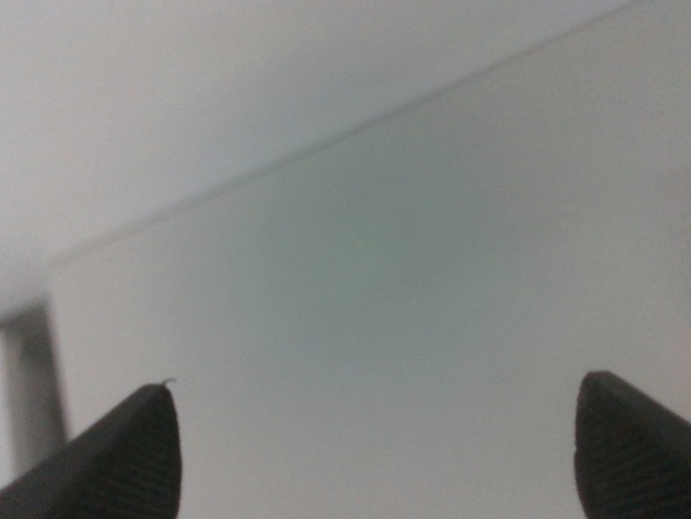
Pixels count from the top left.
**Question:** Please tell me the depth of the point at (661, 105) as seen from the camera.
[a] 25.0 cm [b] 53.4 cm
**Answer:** [b]

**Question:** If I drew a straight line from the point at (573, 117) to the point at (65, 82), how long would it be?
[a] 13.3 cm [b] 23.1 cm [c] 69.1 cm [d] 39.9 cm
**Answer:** [d]

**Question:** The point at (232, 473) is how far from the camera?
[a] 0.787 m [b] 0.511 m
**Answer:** [b]

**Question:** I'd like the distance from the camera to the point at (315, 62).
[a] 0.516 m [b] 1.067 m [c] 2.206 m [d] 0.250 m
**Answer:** [a]

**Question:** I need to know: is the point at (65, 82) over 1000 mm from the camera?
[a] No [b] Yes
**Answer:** [a]

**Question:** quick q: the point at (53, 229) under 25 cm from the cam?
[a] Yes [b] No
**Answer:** [b]

